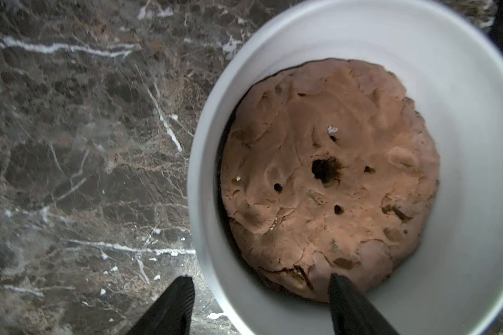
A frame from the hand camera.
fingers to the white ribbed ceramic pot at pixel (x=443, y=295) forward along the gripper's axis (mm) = 31
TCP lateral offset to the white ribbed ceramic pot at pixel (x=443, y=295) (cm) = right: 13
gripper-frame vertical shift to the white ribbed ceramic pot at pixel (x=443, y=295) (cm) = down: 5
